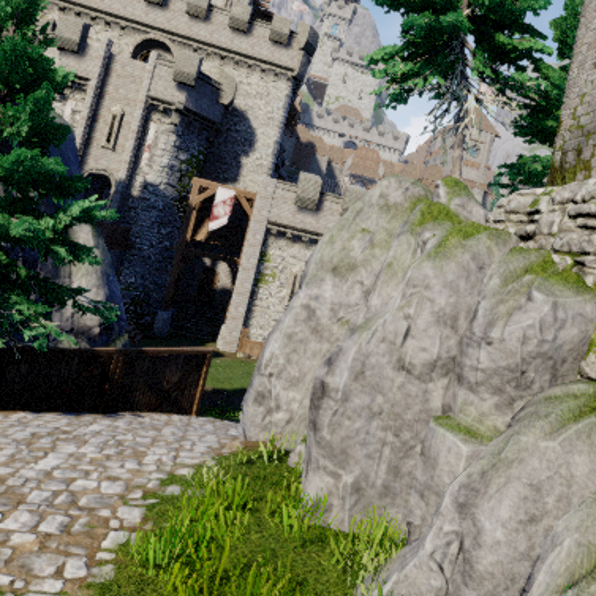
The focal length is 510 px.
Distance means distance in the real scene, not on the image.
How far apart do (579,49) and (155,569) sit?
31.5 feet

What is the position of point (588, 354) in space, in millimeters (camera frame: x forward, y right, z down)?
(5625, 3354, 635)

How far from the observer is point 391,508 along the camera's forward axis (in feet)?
20.9

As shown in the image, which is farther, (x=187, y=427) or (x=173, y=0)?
(x=173, y=0)

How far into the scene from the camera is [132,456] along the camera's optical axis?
8343mm

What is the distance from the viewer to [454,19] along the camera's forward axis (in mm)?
11084

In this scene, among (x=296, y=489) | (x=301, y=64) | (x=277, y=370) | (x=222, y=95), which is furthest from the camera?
(x=301, y=64)

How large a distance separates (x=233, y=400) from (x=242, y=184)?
1955cm

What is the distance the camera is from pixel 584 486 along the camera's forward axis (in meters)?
4.34

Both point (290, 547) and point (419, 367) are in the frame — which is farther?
point (419, 367)

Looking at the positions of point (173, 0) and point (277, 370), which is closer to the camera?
point (277, 370)

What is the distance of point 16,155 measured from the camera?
10.4 m

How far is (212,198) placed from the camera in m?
34.1

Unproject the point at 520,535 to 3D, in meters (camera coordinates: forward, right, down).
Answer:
(4.36, 1.90, 1.97)

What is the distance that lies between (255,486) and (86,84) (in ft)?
102

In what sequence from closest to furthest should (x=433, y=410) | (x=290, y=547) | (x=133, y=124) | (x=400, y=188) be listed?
(x=290, y=547) → (x=433, y=410) → (x=400, y=188) → (x=133, y=124)

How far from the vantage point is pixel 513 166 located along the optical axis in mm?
15337

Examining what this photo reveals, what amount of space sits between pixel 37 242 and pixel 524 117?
13.2 meters

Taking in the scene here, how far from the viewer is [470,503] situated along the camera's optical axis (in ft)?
15.4

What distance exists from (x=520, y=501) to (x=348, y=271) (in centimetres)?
669

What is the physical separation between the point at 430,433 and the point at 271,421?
4606 mm

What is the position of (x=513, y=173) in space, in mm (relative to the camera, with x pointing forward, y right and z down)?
(14260, 6459, -3769)

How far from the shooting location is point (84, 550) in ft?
17.6
